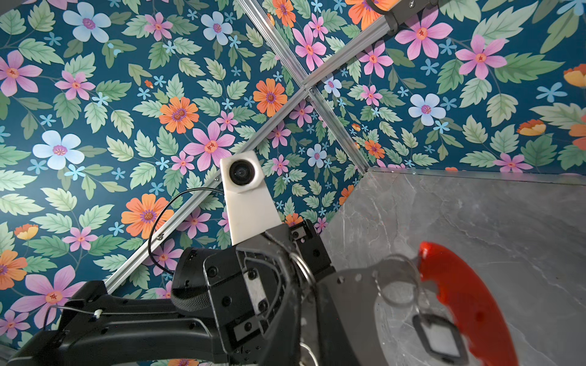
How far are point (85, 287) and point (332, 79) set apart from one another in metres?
0.689

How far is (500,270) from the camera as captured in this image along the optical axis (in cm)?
34.9

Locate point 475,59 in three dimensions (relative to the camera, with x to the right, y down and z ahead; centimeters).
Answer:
(30.6, -20.0, 37.4)

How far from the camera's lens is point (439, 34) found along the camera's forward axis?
384 mm

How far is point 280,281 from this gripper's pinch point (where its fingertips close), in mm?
23

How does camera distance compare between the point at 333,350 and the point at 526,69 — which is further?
the point at 526,69

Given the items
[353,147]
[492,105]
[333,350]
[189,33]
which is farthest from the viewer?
[353,147]

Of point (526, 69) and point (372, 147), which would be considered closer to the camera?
point (526, 69)

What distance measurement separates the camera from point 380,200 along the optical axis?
2.179 ft

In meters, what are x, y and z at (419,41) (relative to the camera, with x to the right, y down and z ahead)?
(0.226, -0.255, 0.415)

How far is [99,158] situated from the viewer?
1.761 feet

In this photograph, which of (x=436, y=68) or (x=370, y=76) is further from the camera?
(x=370, y=76)

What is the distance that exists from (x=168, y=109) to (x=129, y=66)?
0.428 feet

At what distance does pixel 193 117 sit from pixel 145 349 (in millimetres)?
554

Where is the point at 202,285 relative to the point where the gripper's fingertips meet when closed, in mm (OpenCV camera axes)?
(-107, 55, 118)

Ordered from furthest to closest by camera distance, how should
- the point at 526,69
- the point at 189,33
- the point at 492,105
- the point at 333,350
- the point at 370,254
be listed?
the point at 189,33 → the point at 370,254 → the point at 492,105 → the point at 526,69 → the point at 333,350

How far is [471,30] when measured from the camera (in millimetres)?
349

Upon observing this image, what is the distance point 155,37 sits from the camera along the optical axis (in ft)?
1.880

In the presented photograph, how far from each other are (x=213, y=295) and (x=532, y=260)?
0.469 meters

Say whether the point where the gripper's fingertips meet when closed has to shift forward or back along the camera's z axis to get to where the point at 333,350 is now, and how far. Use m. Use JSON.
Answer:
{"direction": "back", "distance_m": 0.034}

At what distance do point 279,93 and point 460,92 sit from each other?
529 millimetres

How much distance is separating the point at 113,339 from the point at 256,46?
0.746m

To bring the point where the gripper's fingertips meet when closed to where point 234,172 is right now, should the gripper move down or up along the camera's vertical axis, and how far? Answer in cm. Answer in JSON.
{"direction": "up", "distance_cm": 5.4}

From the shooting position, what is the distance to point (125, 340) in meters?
0.223

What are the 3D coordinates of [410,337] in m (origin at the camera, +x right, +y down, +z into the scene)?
(0.184, 0.272, 0.370)

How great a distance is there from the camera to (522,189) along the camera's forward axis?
410mm

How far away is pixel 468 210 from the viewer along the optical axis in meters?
0.455
